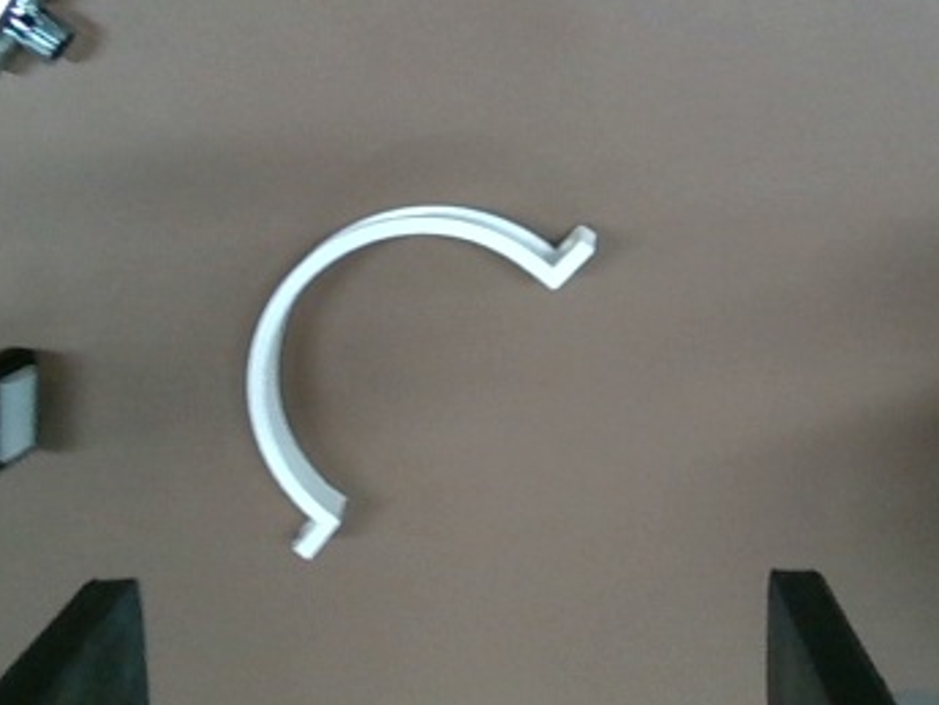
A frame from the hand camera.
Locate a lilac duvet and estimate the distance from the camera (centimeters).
This image doesn't seem to have a lilac duvet in it.
